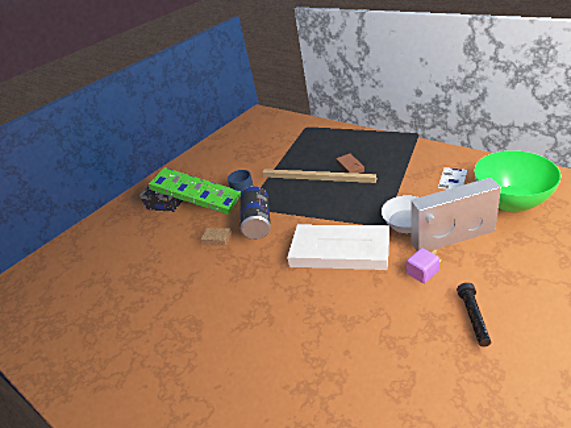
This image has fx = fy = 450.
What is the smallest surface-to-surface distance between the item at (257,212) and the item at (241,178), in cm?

6.7 centimeters

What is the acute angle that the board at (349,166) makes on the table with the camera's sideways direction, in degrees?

69°

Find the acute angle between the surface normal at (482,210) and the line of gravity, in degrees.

89°

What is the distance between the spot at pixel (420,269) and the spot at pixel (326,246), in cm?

19.7 centimeters

